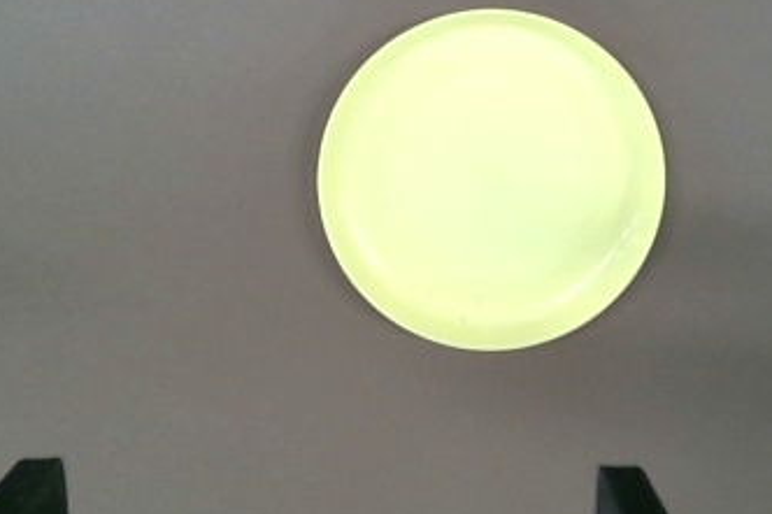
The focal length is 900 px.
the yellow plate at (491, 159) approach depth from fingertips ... 13.1 in
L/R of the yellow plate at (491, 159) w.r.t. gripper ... Right
